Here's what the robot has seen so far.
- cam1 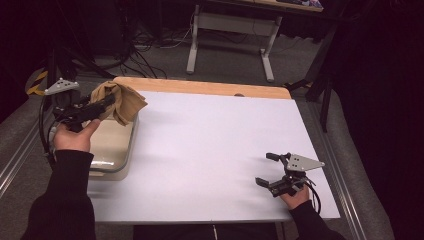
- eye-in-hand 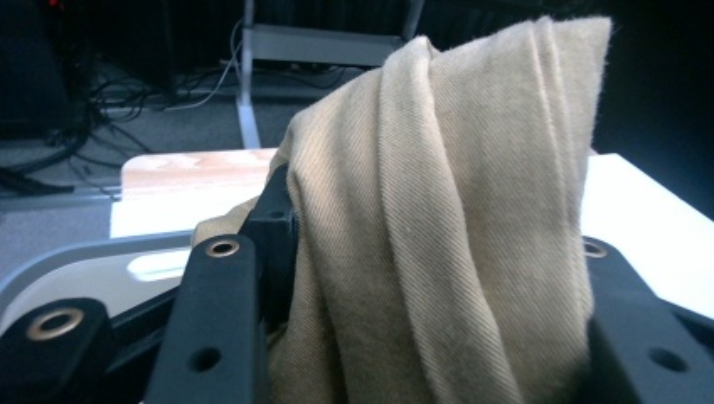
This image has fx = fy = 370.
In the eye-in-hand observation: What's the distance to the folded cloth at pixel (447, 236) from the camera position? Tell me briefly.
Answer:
Its depth is about 64 millimeters.
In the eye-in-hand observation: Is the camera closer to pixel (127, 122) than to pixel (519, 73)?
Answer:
No
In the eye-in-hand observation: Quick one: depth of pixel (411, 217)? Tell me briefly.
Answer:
Pixel (411, 217) sits about 67 millimeters away.
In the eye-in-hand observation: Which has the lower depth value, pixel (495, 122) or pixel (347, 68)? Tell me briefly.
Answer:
Pixel (495, 122) is the nearer one.
